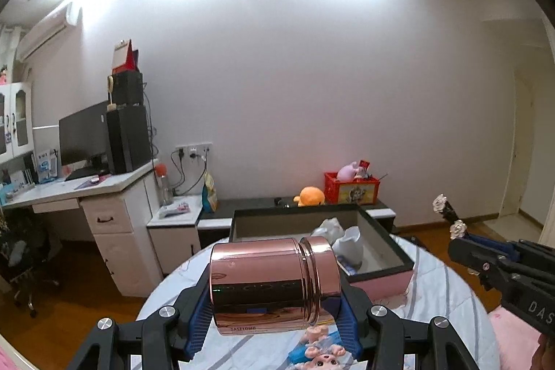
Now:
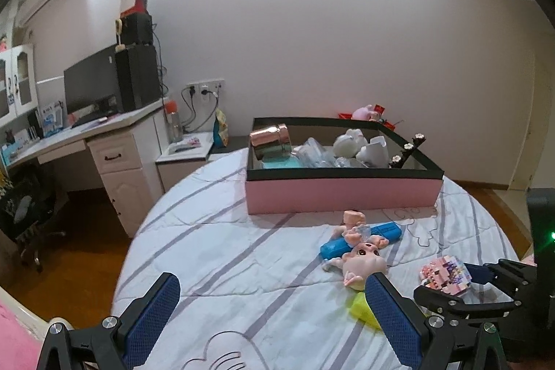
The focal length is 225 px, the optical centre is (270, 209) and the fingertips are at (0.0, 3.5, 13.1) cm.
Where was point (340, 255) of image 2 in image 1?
[304, 362]
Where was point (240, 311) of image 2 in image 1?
out of view
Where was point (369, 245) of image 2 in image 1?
[327, 356]
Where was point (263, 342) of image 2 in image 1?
out of view
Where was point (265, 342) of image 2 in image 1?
out of view
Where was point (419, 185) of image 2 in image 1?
[388, 280]
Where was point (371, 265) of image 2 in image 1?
out of view
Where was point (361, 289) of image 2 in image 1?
out of view
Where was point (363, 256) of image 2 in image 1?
[320, 368]
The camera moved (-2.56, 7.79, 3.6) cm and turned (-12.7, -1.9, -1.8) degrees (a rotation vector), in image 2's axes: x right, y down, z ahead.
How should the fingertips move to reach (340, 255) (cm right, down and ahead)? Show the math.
Match in image 1: (304, 362)
Lens distortion: too large to triangulate
Estimated depth ≈ 20.7 cm
Right of the camera ≈ 6.8 cm
Down from the camera ≈ 4.5 cm
From the fingertips = (right, down, depth) - fingertips = (6.8, 4.5, 20.7) - (0.0, 3.5, 13.1) = (6.8, 1.0, 7.6) cm
Between the fingers? no
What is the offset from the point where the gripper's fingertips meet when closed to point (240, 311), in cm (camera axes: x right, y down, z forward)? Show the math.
Match in image 1: out of view, so can't triangulate
Estimated depth ≈ 16.8 cm
Right of the camera ≈ -2.5 cm
Down from the camera ≈ 8.2 cm
From the fingertips = (right, down, depth) - fingertips = (-2.5, 8.2, 16.8) - (0.0, 3.5, 13.1) = (-2.5, 4.7, 3.7) cm
Between the fingers? no
